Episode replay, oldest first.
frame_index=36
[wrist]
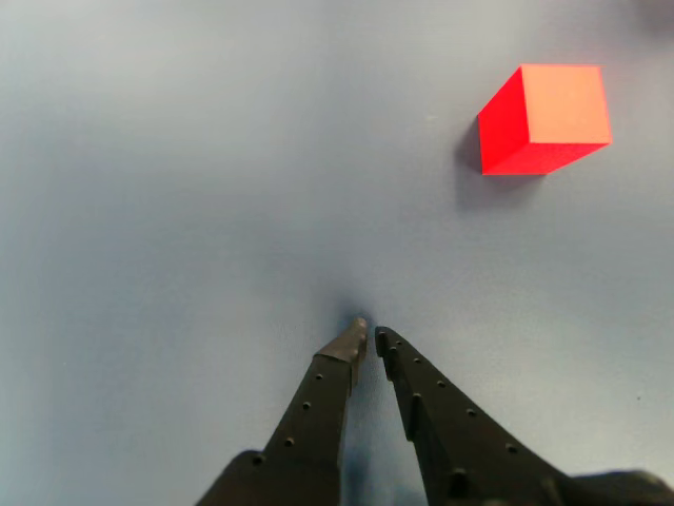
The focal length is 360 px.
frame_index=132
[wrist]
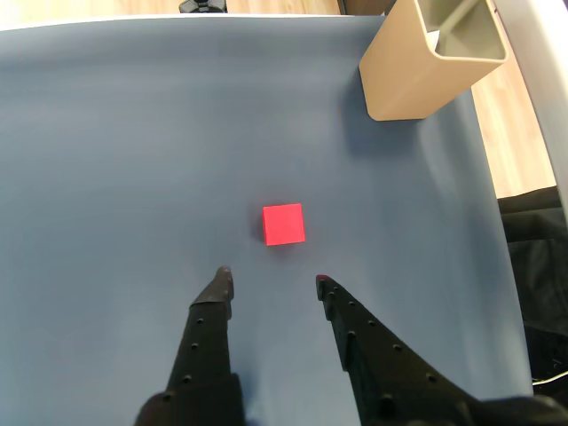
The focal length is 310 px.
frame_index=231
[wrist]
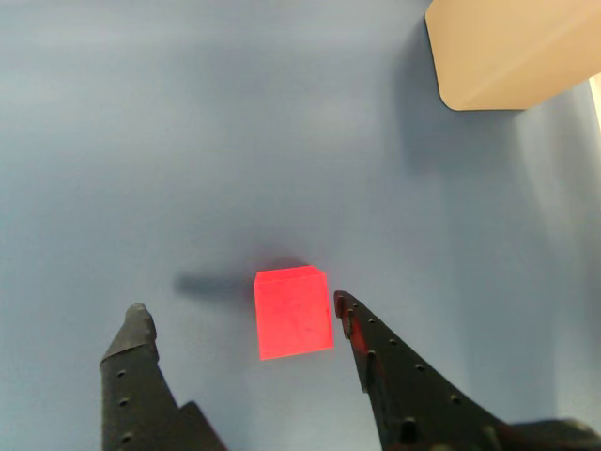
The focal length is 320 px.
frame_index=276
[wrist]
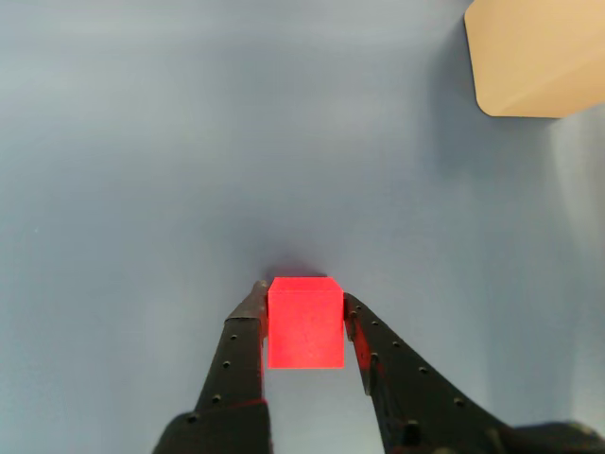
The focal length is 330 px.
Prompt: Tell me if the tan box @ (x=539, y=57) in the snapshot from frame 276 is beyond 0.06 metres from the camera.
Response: Yes

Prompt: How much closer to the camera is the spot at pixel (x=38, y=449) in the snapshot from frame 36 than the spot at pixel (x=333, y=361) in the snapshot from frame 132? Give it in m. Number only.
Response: 0.122

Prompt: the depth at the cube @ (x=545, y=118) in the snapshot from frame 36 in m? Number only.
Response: 0.123

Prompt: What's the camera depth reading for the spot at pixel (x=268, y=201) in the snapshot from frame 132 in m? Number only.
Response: 0.290

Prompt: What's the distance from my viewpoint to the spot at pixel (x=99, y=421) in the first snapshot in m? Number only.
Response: 0.153

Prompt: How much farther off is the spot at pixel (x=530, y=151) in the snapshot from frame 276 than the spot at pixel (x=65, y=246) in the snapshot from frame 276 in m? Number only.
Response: 0.032

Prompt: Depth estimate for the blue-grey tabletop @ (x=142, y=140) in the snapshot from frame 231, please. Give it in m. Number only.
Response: 0.177

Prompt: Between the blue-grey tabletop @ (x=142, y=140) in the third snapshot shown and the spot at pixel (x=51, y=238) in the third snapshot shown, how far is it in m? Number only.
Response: 0.070

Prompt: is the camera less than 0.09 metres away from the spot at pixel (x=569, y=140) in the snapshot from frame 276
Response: No

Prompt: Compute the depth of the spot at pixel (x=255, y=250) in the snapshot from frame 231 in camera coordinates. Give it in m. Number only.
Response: 0.184

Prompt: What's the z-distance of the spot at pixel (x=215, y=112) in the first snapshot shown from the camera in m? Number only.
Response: 0.167

